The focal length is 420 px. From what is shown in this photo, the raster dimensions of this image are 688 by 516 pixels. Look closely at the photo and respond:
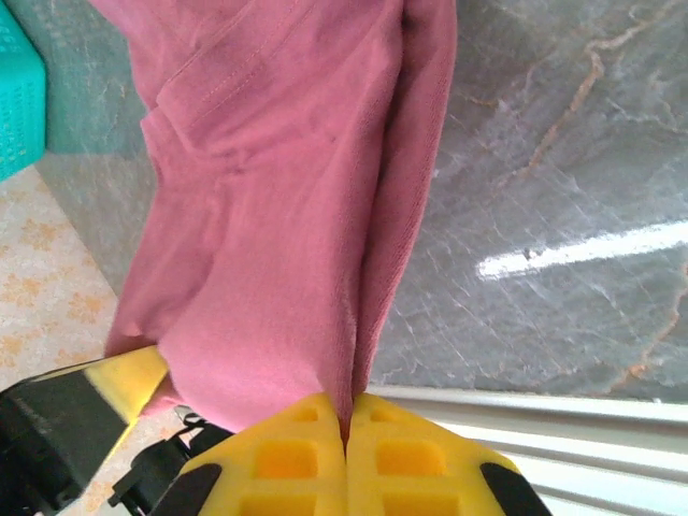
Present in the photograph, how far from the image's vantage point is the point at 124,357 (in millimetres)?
227

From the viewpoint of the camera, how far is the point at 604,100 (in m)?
0.139

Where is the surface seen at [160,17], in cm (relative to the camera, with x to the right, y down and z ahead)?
(-11.0, -13.9, 24.4)

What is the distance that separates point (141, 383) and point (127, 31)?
22.7cm

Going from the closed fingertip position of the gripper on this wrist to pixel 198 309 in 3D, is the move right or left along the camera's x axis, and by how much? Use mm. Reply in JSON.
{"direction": "left", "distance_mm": 80}

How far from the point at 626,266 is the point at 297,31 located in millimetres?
165

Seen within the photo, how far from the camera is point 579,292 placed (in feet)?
0.575

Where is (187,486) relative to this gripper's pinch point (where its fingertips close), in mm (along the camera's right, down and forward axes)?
(-23, -3, -36)

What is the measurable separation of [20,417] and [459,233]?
219 millimetres

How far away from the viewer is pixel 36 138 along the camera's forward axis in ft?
1.662

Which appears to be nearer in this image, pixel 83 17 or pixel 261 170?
pixel 261 170

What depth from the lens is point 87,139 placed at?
445mm

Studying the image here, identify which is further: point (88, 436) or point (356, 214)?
point (88, 436)

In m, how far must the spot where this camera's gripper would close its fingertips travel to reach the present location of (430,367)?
0.176

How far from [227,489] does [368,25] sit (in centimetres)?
16.1

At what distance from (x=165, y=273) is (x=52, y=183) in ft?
1.647

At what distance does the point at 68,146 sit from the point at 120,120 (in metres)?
0.178

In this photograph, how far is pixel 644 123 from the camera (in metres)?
0.135

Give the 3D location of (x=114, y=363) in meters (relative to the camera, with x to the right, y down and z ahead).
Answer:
(-0.125, 0.058, 0.222)

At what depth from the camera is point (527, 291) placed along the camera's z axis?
0.191 meters

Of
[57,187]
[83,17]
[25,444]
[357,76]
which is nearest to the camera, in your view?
[357,76]

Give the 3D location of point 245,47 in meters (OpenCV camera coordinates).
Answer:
(-0.050, -0.100, 0.202)

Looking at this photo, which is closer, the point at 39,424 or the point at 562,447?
the point at 39,424

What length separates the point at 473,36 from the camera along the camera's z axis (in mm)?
156

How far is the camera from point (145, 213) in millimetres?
436

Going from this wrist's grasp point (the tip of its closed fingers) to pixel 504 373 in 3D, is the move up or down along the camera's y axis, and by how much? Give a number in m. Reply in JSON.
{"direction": "down", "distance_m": 0.028}

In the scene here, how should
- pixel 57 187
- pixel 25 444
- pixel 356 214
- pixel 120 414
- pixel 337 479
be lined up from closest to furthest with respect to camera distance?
pixel 337 479
pixel 356 214
pixel 25 444
pixel 120 414
pixel 57 187
